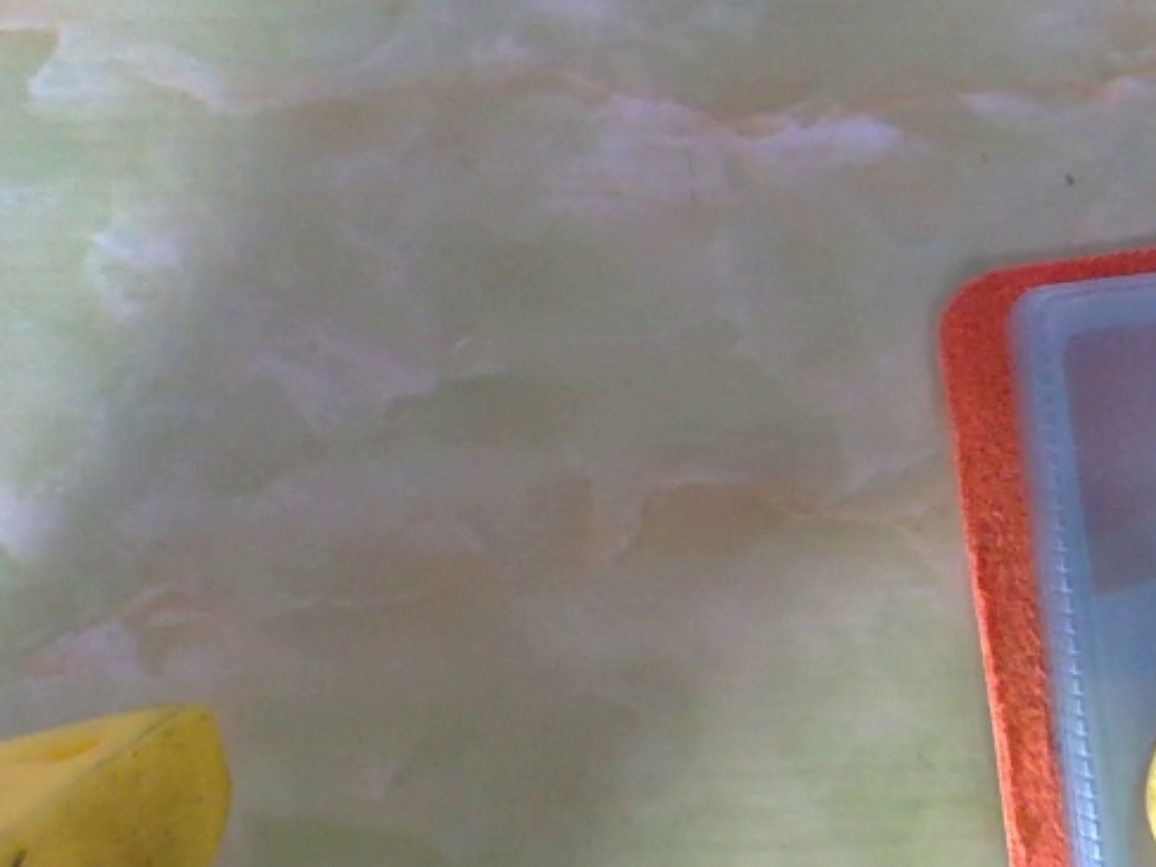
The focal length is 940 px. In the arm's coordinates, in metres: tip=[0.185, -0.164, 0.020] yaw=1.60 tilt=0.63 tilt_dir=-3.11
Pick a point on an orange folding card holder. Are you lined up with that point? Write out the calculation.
Orange folding card holder: at (976, 347)
Where the gripper would land if lowered vertically: (685, 683)
Error right in the image: about 0.033 m
Error up in the image: about 0.038 m
Image right, in the arm's axes = (cos(yaw), sin(yaw)) = (cos(1.60), sin(1.60)) = (-0.029, 1.000)
Image up, in the arm's axes = (-sin(yaw), cos(yaw)) = (-1.000, -0.029)
Move = error right * image right + error up * image up = 0.033 * (-0.029, 1.000) + 0.038 * (-1.000, -0.029) = (-0.039, 0.032) m
New position = tip + move = (0.185, -0.164) + (-0.039, 0.032) = (0.146, -0.132) m
Distance to move = sqrt((-0.039)^2 + 0.032^2) = 0.050 m
Lined up (within 0.02 m)? 0.050 >= 0.02, so no
